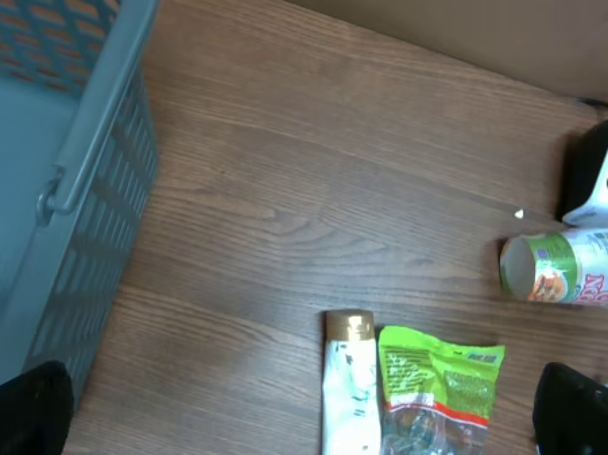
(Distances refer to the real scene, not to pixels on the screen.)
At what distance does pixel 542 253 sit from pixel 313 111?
11.45 inches

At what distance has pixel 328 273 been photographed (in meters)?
0.482

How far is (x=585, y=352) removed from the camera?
0.505m

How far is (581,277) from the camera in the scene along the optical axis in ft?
1.425

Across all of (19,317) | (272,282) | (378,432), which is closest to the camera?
(19,317)

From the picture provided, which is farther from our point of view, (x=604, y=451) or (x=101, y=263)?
(x=101, y=263)

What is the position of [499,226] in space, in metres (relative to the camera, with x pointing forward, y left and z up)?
(0.518, -0.230, 0.001)

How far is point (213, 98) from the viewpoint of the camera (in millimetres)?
501

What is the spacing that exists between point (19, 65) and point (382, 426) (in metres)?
0.496

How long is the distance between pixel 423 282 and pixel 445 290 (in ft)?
0.087

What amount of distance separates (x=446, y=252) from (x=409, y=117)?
0.167m

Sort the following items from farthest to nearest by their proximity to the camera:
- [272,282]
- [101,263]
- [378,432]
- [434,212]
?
[434,212] → [272,282] → [378,432] → [101,263]

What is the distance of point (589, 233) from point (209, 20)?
48.5 centimetres

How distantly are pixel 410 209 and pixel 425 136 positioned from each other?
0.304 ft

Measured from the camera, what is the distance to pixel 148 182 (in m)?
0.438

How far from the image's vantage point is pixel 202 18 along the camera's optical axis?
0.517 meters

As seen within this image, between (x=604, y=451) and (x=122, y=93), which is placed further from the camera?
(x=122, y=93)

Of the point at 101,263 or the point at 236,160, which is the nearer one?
the point at 101,263

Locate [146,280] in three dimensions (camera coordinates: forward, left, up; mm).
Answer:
(456, 166, -56)

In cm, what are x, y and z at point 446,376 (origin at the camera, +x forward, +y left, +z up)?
(45.0, -14.7, -15.3)

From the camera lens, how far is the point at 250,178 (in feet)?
1.608

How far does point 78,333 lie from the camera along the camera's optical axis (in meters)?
0.325

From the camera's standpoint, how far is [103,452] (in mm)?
423
